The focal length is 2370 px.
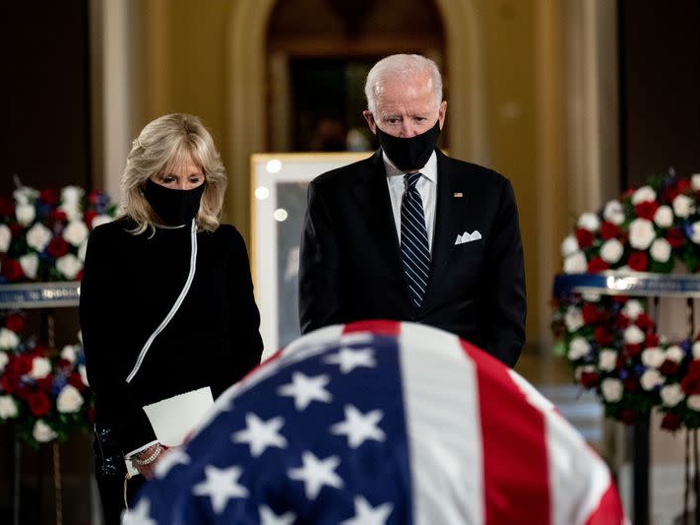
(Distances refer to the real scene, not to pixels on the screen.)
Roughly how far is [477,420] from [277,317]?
5.80 meters

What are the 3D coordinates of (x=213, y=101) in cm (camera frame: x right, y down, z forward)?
(-138, -162, 2389)

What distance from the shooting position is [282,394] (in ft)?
11.0

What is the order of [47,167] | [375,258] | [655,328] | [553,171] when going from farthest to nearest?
[553,171], [47,167], [655,328], [375,258]

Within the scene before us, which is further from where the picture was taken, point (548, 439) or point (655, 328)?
point (655, 328)

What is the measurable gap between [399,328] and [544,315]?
62.6 feet

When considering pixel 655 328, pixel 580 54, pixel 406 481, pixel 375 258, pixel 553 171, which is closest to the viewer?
pixel 406 481

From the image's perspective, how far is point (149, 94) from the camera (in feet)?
67.4

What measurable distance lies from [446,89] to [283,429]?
21021 mm

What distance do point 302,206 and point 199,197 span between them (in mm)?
3497

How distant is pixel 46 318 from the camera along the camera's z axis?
12066mm

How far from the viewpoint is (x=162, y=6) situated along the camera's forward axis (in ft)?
76.1

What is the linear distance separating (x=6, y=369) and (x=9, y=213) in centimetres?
74

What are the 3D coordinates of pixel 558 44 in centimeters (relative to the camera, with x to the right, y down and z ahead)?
(179, -186, 2031)

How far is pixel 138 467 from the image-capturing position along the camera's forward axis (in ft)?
18.2

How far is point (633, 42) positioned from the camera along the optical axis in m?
13.8

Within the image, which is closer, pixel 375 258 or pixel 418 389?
pixel 418 389

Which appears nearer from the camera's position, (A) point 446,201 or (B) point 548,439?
(B) point 548,439

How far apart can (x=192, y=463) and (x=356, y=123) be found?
73.9ft

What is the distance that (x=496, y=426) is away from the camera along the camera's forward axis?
3.35 meters

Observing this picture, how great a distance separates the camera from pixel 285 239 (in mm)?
9110

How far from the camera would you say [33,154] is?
1330cm

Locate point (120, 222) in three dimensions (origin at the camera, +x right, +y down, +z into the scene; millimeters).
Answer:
(-560, -98, 5783)
